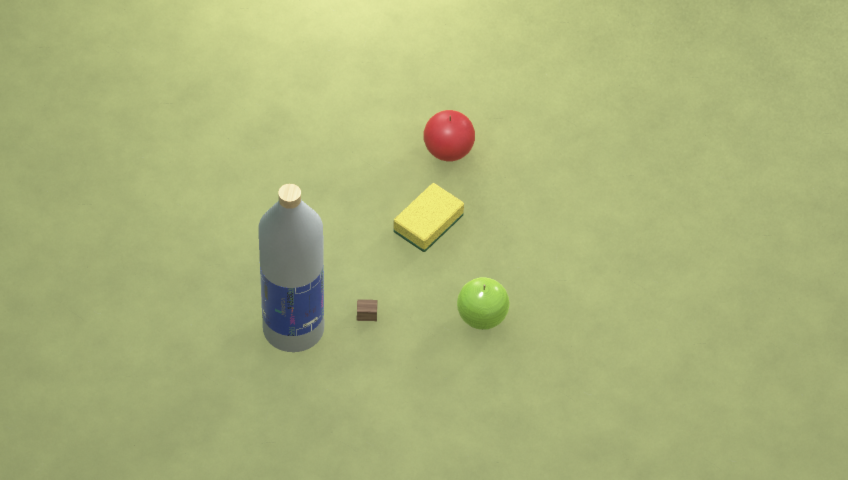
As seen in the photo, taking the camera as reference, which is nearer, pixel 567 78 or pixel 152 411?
pixel 152 411

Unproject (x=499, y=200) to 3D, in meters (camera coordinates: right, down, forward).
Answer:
(0.112, -0.059, 3.913)

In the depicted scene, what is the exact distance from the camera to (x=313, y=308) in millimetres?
3675

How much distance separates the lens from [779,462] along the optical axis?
3647 mm

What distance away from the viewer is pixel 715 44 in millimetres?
4110

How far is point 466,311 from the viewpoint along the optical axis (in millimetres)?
3730

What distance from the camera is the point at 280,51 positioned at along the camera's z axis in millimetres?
4080

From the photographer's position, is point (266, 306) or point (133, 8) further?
point (133, 8)

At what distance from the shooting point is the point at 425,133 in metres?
3.925

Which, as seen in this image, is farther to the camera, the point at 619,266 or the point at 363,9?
the point at 363,9

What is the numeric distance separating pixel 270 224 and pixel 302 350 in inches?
10.31

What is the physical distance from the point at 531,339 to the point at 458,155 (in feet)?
1.073

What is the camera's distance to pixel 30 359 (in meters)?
3.722

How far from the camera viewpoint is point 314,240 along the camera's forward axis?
3.562m

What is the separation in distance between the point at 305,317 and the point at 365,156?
37.2 cm

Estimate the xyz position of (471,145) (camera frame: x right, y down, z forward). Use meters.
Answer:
(0.071, -0.141, 3.927)

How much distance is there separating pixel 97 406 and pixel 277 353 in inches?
10.43
